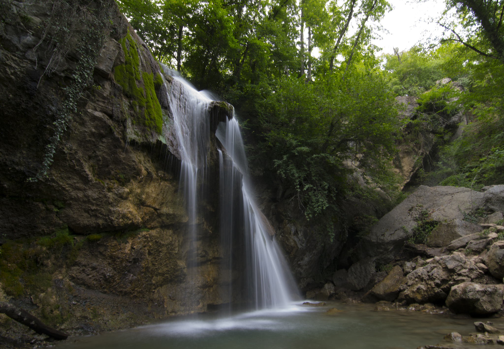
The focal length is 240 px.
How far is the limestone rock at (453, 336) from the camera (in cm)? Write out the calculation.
Endpoints: (443, 336), (461, 339)
Physical size ≈ 32.1 cm
Size in pixels = √((461 - 443)² + (339 - 336)²) = 18 px
Depth = focal length × physical size / size in pixels = 240 × 32.1 / 18 = 428.0 cm
